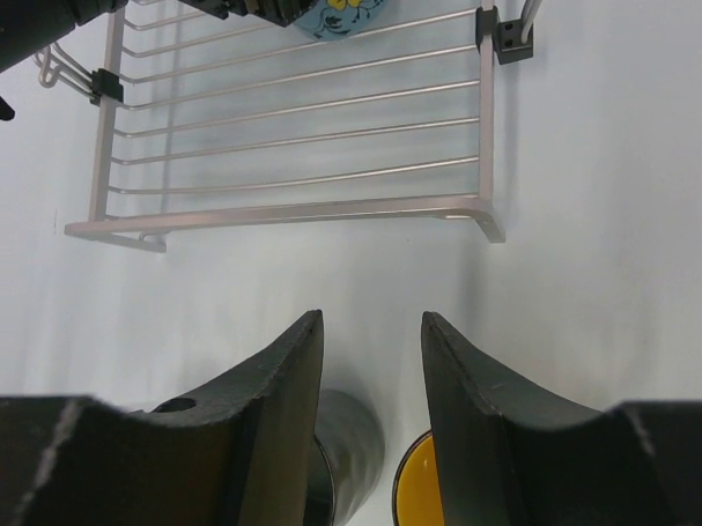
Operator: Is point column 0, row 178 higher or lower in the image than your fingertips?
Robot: higher
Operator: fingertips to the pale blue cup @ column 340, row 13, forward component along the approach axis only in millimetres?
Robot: 219 millimeters
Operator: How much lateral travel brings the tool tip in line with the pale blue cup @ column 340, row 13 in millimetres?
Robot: 20 millimeters left
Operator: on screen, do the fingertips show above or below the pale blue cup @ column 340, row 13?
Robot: below
